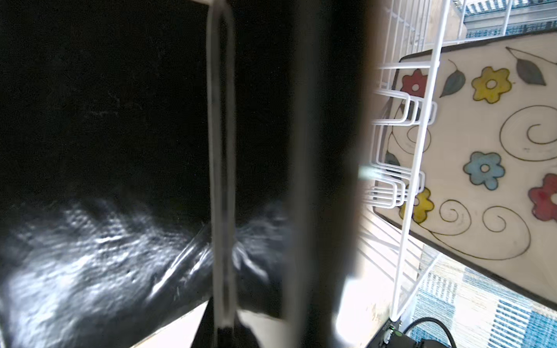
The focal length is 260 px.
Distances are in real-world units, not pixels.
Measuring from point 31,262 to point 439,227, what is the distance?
0.382 metres

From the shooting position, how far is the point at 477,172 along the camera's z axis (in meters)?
0.309

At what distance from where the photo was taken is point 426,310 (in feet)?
3.195

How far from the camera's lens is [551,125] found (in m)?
0.262

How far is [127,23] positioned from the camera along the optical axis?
4.83 inches

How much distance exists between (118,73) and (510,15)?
38.22 inches

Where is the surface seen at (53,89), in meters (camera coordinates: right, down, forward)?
(-0.102, -0.036, 0.103)

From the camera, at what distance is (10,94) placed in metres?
0.092

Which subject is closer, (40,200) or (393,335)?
(40,200)

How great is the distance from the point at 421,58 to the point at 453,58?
3.8cm

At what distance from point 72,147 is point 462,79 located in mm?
373

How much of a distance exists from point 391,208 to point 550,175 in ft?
0.521

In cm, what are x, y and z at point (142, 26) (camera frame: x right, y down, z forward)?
(-7.4, -7.5, 12.9)

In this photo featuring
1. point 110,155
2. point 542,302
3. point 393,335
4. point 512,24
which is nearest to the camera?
point 110,155

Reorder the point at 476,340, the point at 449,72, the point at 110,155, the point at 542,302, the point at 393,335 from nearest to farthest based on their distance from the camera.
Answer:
the point at 110,155 → the point at 542,302 → the point at 449,72 → the point at 393,335 → the point at 476,340

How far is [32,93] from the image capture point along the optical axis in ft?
0.320

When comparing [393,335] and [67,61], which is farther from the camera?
[393,335]

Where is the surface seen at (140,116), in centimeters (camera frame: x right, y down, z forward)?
(-7.9, -3.1, 13.7)

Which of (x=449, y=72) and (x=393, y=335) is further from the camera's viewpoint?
(x=393, y=335)

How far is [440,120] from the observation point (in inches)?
13.40

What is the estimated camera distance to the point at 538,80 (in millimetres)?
266

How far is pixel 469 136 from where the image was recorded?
0.315 m

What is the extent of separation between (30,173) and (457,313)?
1.120 metres
